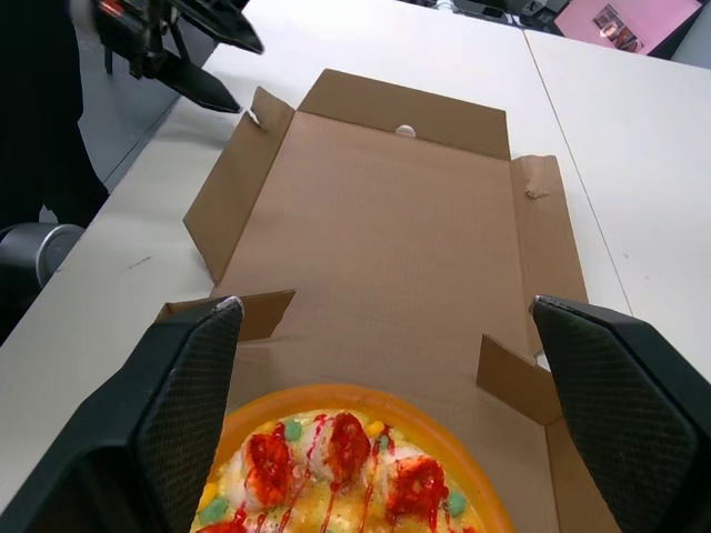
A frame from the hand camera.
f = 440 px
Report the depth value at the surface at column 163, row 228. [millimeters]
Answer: 301 millimeters from the camera.
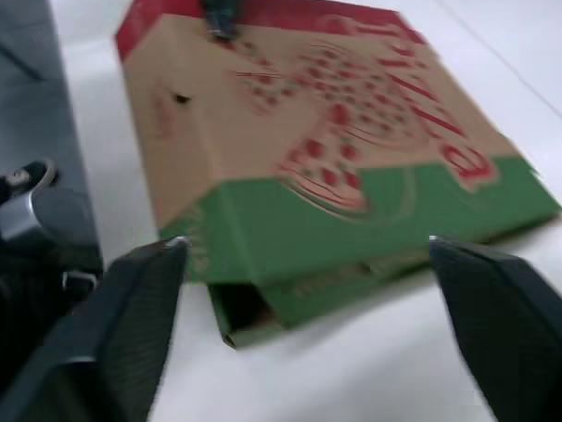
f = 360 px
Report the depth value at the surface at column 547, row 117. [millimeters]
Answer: 320 millimeters from the camera.
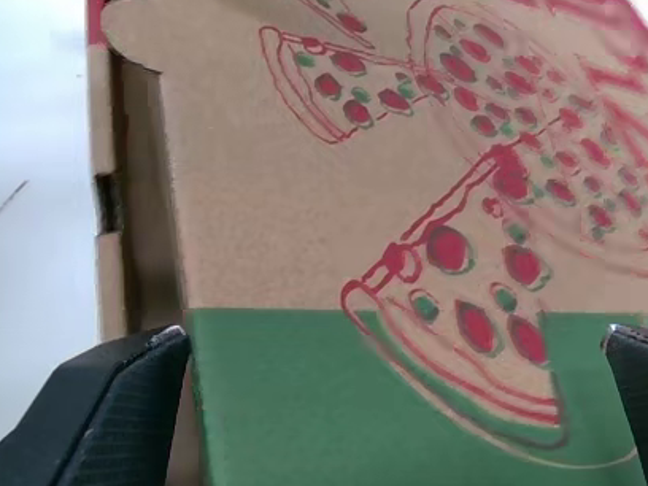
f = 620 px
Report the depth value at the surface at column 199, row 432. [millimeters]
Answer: 89 millimeters from the camera.
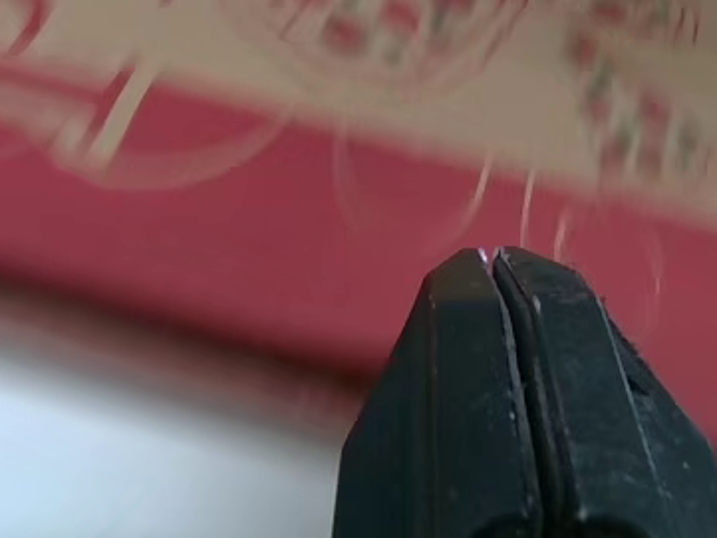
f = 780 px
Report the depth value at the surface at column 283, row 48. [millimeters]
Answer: 164 millimeters from the camera.
